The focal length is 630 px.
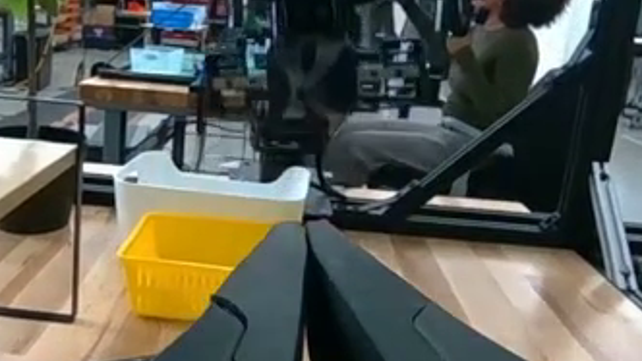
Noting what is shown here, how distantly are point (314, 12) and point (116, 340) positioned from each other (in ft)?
1.27

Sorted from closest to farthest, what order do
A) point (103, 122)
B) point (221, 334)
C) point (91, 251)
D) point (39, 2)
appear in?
point (221, 334) → point (39, 2) → point (91, 251) → point (103, 122)

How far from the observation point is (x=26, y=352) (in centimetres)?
45.0

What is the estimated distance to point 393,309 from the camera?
7.4 centimetres

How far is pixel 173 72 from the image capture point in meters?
1.93

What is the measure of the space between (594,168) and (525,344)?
0.30 m

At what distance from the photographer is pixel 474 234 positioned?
2.618 feet

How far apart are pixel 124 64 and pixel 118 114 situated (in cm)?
26.0

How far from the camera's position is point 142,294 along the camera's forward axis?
1.670 feet

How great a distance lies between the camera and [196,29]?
2.28 m

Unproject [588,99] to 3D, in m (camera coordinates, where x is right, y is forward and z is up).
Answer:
(0.307, 0.753, 0.095)

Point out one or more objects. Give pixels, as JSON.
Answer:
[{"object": "person", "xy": [482, 43]}]

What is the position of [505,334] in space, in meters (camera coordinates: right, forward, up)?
(0.158, 0.572, -0.134)

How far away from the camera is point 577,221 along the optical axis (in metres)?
0.79

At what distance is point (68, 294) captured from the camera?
545mm

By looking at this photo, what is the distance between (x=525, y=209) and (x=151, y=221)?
1.683ft

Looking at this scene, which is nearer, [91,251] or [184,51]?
[91,251]

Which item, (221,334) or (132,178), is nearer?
(221,334)
